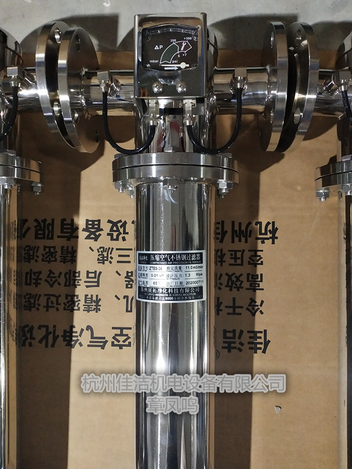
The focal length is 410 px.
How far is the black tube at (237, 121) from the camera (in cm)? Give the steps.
Opposite edges: (187, 134), (242, 92)
Physical size ~ 8.2 cm
Apparent size = sqrt((242 - 187)**2 + (134 - 92)**2) = 69 px
Depth = focal length * physical size / apparent size = 410 * 8.2 / 69 = 48.7 cm
